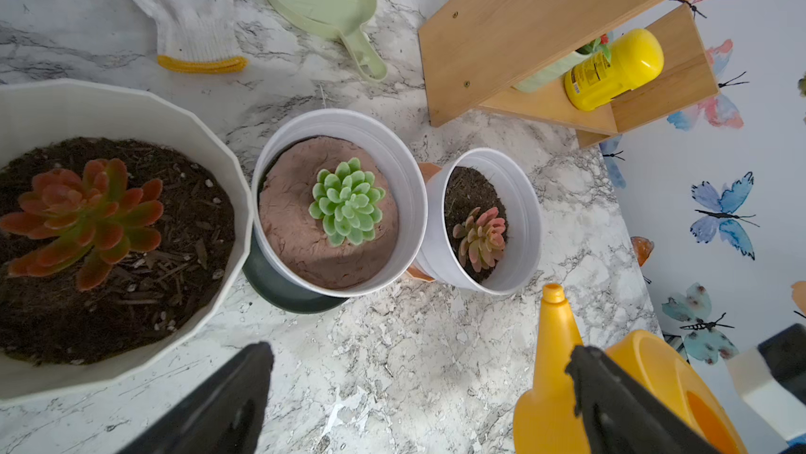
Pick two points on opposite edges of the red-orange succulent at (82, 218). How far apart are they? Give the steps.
True span ≈ 5.8 cm
Edges: (73, 171), (96, 286)
Span in pixels = √((96 - 73)² + (286 - 171)²) = 117 px
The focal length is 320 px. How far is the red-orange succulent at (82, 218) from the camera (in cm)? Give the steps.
Depth = focal length × true span / span in pixels = 320 × 5.8 / 117 = 15.9 cm
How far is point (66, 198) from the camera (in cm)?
15.9
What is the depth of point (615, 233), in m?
0.645
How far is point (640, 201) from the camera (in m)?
0.713
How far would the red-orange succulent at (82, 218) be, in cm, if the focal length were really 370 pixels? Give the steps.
Depth = focal length × true span / span in pixels = 370 × 5.8 / 117 = 18.3 cm
